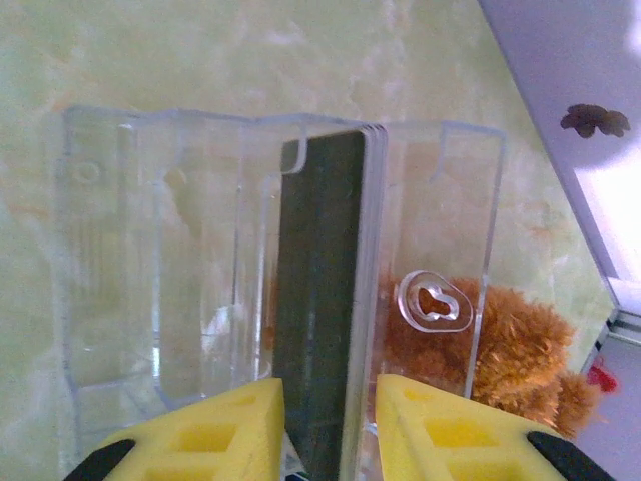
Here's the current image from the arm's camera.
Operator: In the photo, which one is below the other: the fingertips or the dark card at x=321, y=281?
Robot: the fingertips
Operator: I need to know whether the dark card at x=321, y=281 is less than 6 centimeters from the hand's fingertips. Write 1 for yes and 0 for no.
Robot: 1
